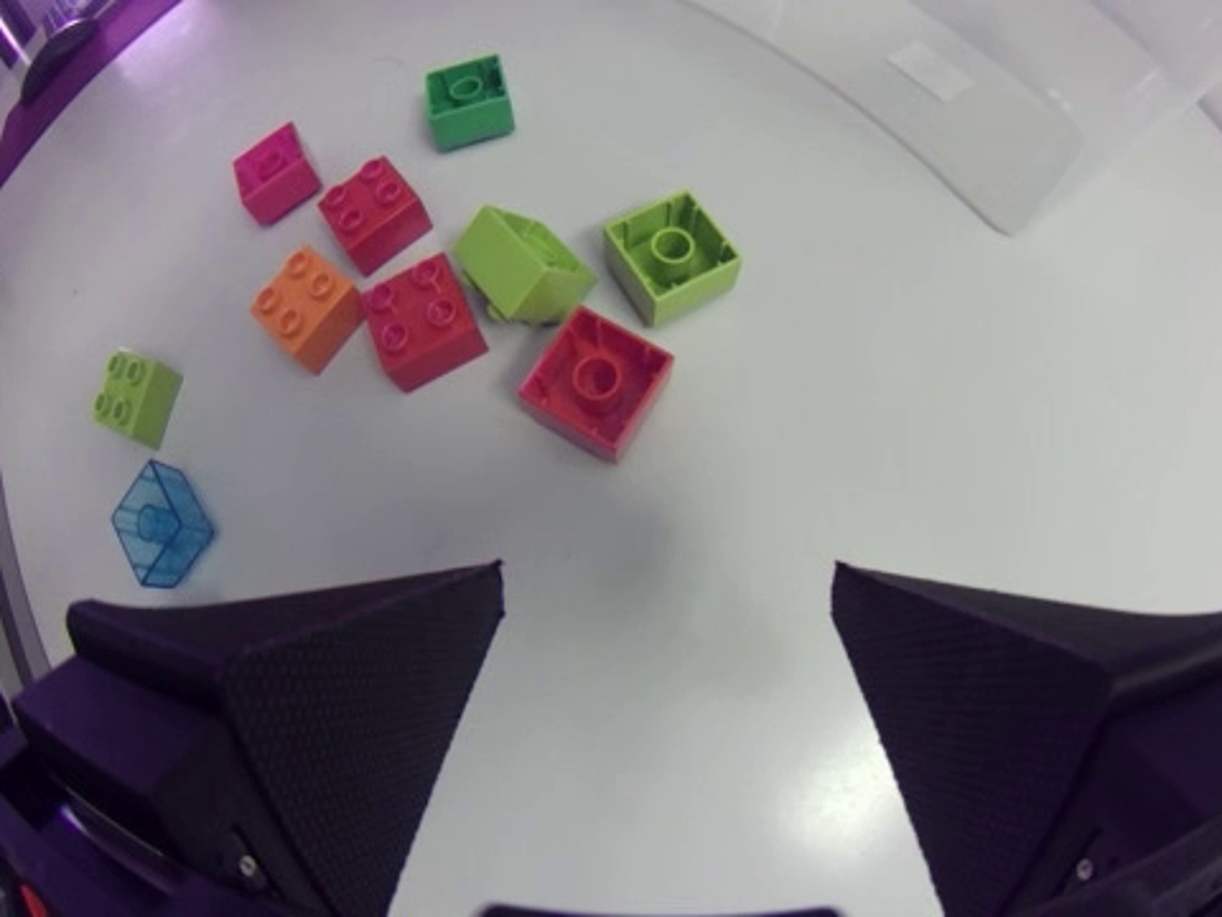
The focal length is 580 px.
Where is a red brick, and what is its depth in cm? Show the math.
Pixel: (596, 383)
Endpoints: (562, 433), (626, 329)
Apparent size = sqrt((626 - 562)^2 + (433 - 329)^2) = 122 px
Actual size: about 3.4 cm
Distance = focal length * actual size / apparent size = 580 * 3.4 / 122 = 16.2 cm
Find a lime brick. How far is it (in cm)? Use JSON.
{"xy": [675, 250], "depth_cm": 17.9}
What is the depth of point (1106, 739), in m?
0.037
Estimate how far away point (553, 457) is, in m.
0.173
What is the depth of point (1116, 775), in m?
0.034
